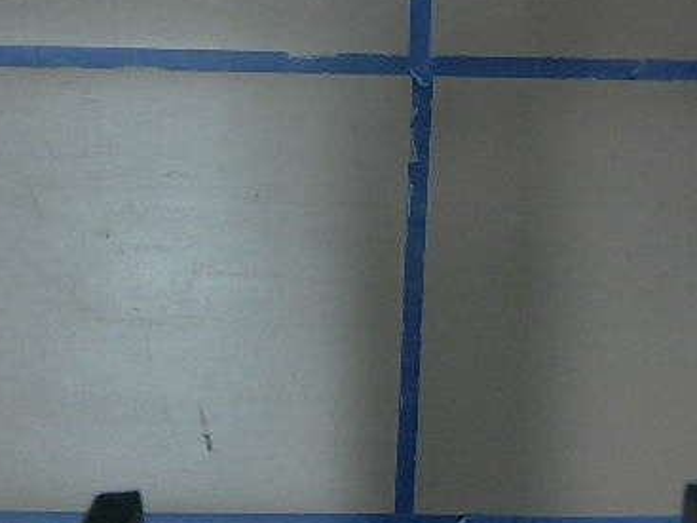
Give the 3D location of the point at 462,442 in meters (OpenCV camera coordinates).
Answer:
(0.059, 0.094, 0.470)

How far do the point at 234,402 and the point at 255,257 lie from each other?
3.06 inches

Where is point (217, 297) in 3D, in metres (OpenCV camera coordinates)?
(-0.066, 0.018, 0.445)

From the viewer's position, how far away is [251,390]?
459 mm

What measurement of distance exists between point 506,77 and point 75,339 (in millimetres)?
251

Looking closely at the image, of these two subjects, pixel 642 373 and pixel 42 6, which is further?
pixel 642 373

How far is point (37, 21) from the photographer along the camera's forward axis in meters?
0.405

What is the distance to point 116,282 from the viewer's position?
1.446 ft

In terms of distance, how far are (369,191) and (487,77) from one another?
0.079 metres

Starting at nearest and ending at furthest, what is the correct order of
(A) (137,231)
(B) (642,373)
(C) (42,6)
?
(C) (42,6), (A) (137,231), (B) (642,373)

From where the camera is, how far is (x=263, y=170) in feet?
1.404

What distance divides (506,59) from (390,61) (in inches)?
2.19

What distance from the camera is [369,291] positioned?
0.446 m

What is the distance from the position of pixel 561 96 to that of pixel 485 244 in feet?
0.267

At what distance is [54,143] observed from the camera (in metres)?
0.421

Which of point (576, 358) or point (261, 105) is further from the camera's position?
point (576, 358)

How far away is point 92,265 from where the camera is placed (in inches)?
17.25

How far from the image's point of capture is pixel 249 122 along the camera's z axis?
421 mm

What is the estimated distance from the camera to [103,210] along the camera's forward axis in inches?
16.96

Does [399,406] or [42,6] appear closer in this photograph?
[42,6]

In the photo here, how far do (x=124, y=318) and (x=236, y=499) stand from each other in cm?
11.4

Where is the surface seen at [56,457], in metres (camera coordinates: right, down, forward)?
(-0.152, 0.101, 0.465)

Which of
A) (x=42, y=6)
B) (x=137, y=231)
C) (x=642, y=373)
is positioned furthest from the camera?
(x=642, y=373)
